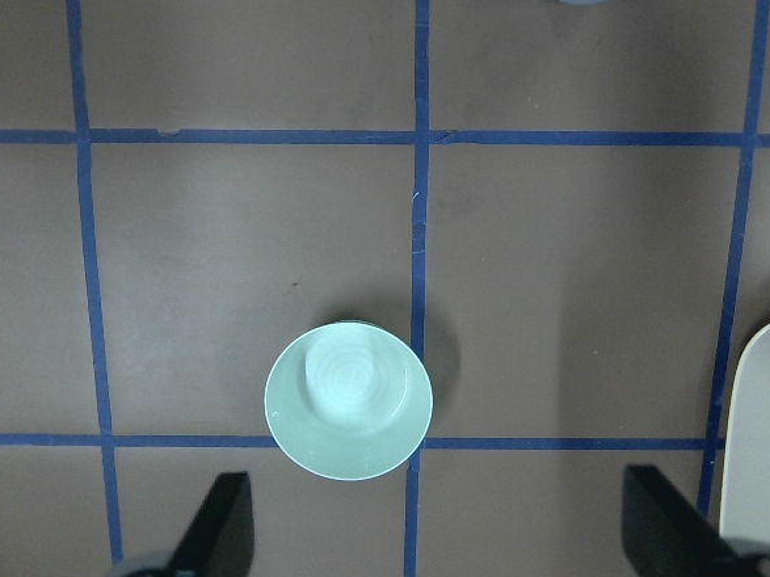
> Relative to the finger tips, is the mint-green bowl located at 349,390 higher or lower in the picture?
In the picture, the mint-green bowl located at 349,390 appears higher than the finger tips.
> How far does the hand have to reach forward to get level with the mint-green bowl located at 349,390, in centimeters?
About 31 cm, forward only.
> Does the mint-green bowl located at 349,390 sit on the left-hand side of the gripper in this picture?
Yes.
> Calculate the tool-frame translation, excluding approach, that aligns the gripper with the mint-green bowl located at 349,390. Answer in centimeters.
Move the gripper 4 cm to the left and 8 cm down.
